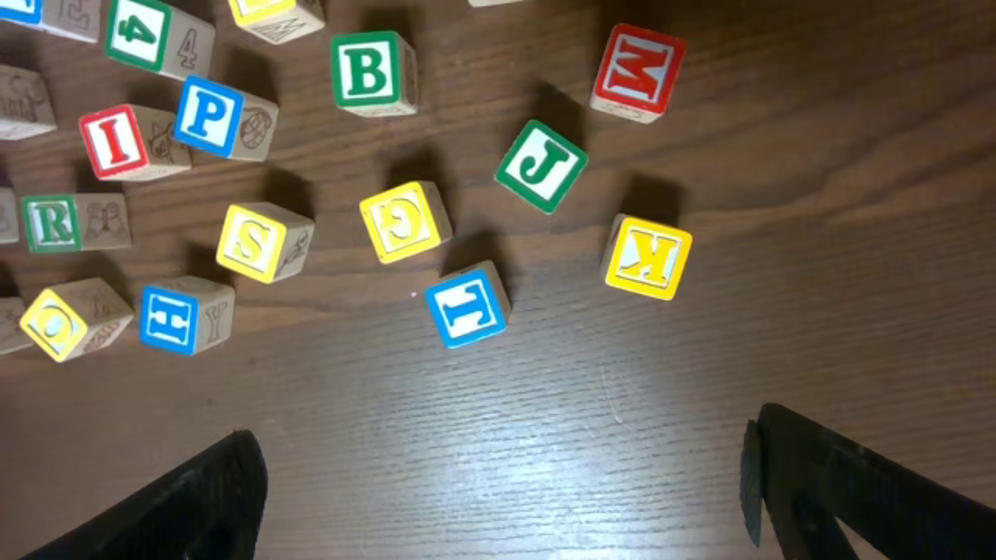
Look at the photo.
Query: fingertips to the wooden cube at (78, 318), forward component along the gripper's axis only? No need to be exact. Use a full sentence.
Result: The forward distance from the fingertips along the gripper's pointing direction to the wooden cube at (78, 318) is 0.15 meters.
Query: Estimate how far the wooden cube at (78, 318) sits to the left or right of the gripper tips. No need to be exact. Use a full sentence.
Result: The sideways correction needed to align the end effector with the wooden cube at (78, 318) is 0.21 meters to the left.
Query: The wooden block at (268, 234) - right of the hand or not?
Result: no
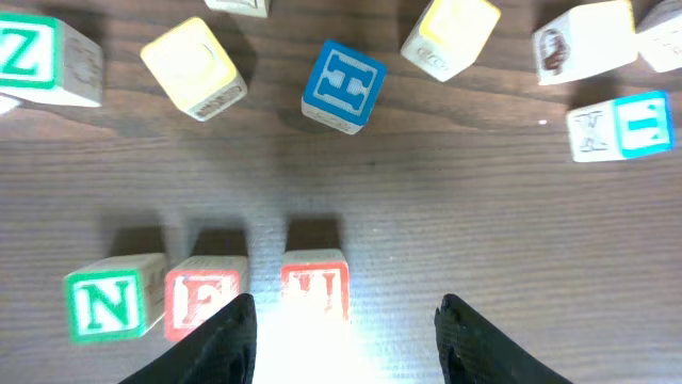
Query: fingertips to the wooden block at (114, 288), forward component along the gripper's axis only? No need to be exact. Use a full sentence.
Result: The forward distance from the fingertips along the gripper's pointing direction to the wooden block at (114, 288) is 0.04 meters.
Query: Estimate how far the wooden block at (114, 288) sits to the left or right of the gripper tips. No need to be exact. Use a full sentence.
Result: The sideways correction needed to align the end effector with the wooden block at (114, 288) is 0.10 meters to the left.
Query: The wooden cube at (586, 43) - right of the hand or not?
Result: yes
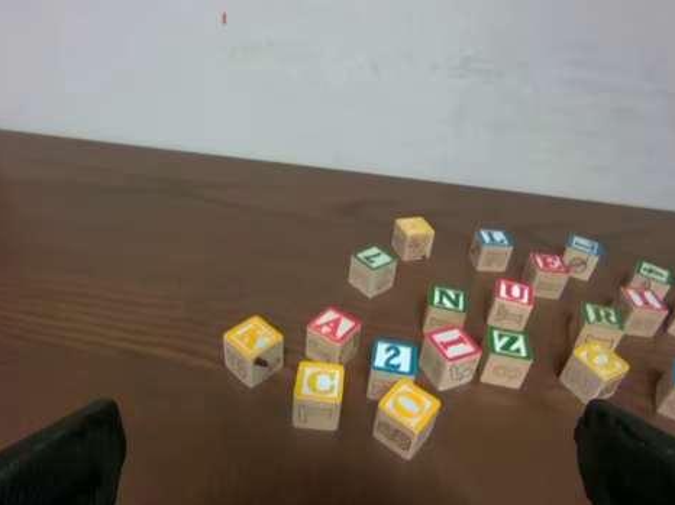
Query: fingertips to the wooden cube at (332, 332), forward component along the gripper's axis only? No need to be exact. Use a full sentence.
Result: The forward distance from the fingertips along the gripper's pointing direction to the wooden cube at (332, 332) is 0.20 meters.
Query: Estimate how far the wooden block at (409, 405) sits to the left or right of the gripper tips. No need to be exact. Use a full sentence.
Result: The sideways correction needed to align the end effector with the wooden block at (409, 405) is 0.04 meters to the right.
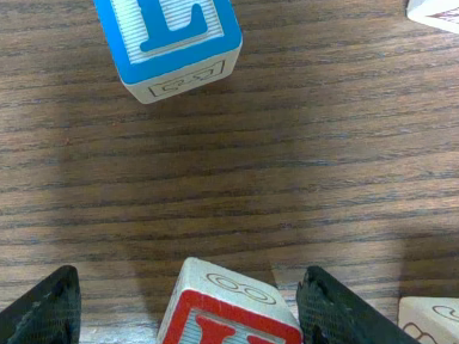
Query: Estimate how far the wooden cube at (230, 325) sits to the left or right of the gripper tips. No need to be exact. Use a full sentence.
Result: The sideways correction needed to align the end effector with the wooden cube at (230, 325) is 0.01 meters to the right.
